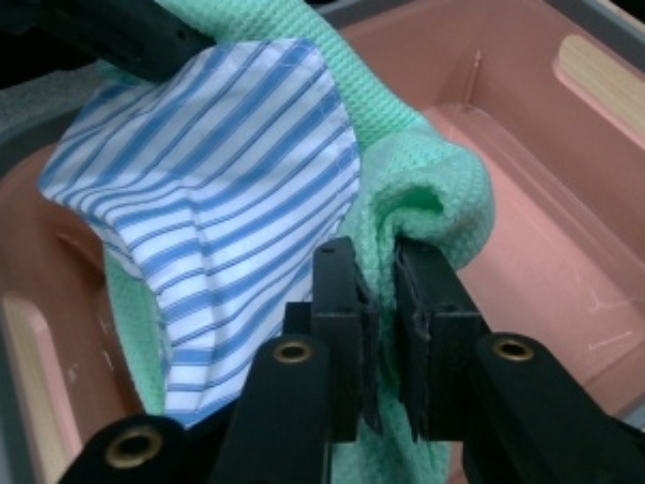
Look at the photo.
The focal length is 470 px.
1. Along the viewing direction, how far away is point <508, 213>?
9.8 inches, roughly.
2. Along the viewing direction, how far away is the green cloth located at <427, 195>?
3.9 inches, roughly.
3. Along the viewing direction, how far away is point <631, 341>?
8.3 inches, roughly.
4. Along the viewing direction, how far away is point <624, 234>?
9.2 inches, roughly.
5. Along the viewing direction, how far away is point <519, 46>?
9.6 inches, roughly.
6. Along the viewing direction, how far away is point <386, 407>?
3.5 inches, roughly.
